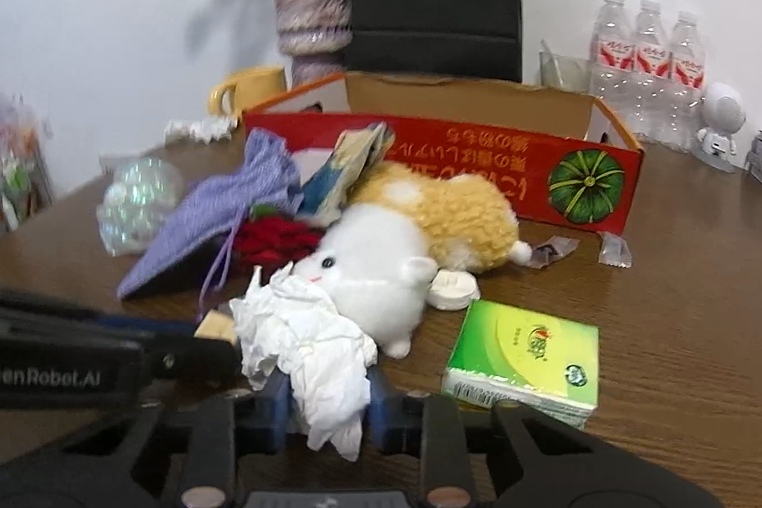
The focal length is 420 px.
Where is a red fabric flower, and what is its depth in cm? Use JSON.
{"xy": [276, 236], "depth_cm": 20.9}
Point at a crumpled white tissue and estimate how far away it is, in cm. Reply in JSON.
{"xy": [307, 349], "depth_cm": 13.7}
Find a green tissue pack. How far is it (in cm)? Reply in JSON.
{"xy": [524, 361], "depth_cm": 15.8}
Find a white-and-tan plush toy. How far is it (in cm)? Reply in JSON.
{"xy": [405, 243], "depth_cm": 19.1}
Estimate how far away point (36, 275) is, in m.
0.295
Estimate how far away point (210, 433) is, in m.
0.075
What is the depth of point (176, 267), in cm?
27.4
